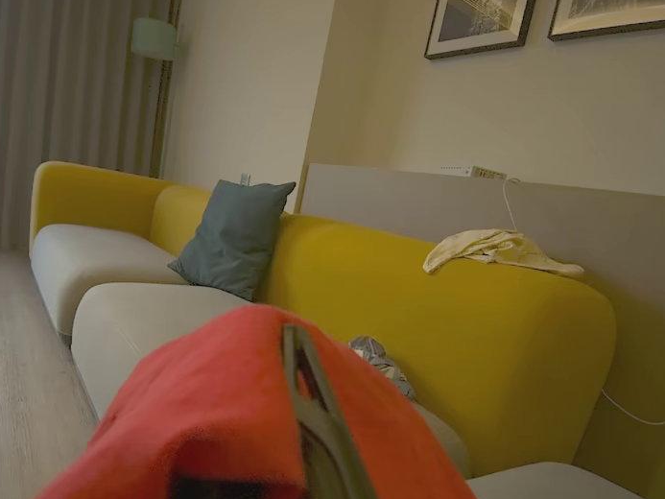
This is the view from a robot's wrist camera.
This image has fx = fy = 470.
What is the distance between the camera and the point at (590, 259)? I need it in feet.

3.7

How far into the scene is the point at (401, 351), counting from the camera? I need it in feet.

3.7

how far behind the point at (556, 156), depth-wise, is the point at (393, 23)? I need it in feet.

1.8

